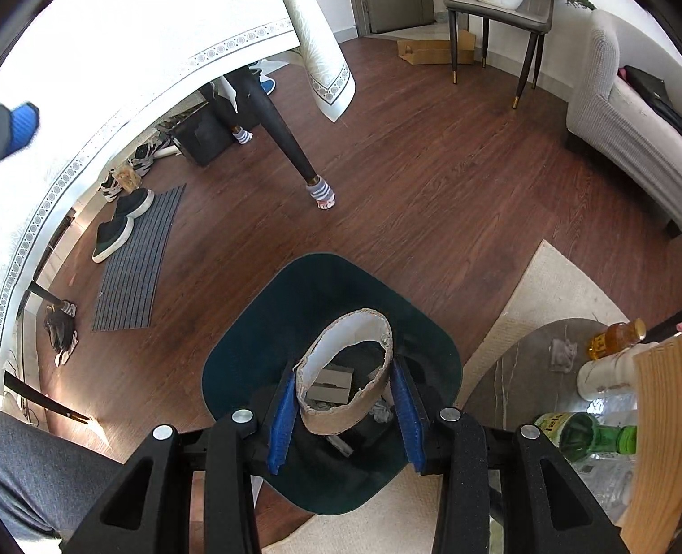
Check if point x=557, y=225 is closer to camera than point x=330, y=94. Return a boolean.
False
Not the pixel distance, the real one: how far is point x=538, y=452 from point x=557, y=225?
Around 758 mm.
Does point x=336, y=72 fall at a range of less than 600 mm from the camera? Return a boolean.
True
